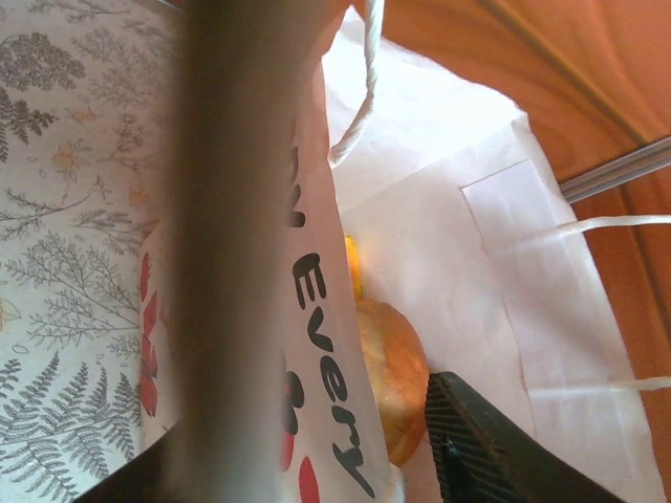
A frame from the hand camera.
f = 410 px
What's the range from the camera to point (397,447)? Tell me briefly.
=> Around 196 mm.
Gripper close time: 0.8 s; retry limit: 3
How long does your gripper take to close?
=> 0.8 s
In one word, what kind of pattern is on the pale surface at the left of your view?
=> Botanical
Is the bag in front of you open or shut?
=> Open
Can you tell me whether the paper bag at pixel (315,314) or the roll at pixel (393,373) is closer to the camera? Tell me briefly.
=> The paper bag is the nearer one.
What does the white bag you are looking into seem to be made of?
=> The bag seems to be made of paper.
